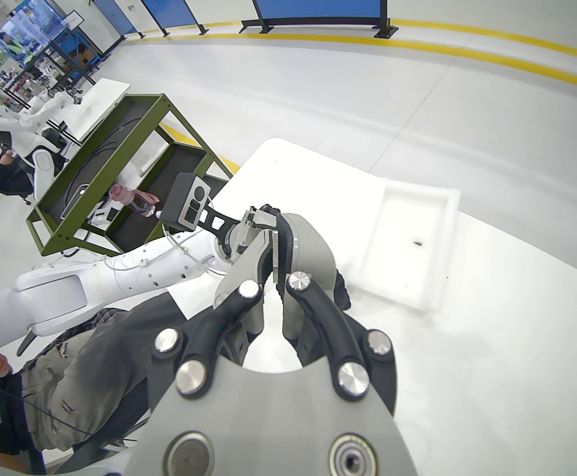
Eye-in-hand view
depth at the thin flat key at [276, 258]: 0.12 m
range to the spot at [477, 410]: 0.31 m
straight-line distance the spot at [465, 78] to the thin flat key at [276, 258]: 1.99 m
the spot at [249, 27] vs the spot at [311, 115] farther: the spot at [249, 27]
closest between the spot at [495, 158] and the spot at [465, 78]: the spot at [495, 158]
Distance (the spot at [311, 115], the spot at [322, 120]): 0.11 m
